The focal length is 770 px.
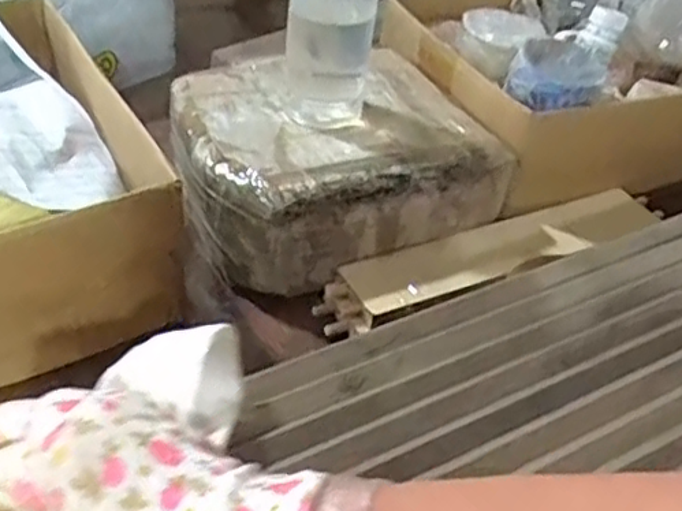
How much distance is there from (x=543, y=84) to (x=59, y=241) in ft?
1.214

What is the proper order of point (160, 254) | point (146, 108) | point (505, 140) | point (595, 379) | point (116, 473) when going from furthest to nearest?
point (146, 108), point (505, 140), point (160, 254), point (595, 379), point (116, 473)

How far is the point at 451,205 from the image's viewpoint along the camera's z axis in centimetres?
59.6

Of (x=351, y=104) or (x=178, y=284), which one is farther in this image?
(x=351, y=104)

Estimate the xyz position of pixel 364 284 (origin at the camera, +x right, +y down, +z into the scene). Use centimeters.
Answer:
(2.2, 2.8, 73.6)

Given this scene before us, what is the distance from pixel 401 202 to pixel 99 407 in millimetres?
314

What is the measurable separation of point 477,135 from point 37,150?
1.064 feet

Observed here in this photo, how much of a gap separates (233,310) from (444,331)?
0.188 meters

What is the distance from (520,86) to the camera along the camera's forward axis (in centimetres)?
60.5

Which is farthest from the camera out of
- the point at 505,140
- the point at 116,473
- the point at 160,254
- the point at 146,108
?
the point at 146,108

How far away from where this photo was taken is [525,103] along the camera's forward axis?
0.614 m

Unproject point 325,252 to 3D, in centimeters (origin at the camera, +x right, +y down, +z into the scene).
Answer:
(-1.1, -0.2, 55.4)

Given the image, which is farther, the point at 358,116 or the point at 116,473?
the point at 358,116

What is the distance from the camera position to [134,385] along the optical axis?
1.165 feet

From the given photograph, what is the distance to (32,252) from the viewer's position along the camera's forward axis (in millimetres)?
444

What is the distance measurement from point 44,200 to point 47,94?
0.136 m

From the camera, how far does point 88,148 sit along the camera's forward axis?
57.9 cm

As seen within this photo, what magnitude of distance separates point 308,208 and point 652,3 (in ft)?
1.340

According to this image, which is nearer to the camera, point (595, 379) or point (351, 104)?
point (595, 379)

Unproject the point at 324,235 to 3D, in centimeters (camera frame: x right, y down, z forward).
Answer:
(-1.2, -1.4, 54.4)

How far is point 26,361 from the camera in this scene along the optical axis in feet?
1.590

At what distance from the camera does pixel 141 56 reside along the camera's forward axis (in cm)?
76.4

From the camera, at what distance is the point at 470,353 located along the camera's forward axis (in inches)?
17.37
